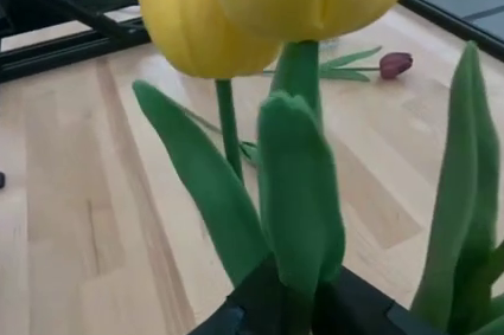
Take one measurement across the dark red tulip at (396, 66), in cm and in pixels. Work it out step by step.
True size ≈ 4.4 cm
Edges: (380, 66), (410, 66)
Apparent size = 410 - 380 = 30 px
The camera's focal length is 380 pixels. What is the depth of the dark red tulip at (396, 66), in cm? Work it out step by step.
Depth = focal length · true size / apparent size = 380 · 4.4 / 30 = 55.7 cm
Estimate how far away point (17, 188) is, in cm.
46.9
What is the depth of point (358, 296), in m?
0.076
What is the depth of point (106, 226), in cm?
41.7
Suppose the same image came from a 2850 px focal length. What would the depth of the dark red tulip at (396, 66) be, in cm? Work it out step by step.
Depth = focal length · true size / apparent size = 2850 · 4.4 / 30 = 418.0 cm
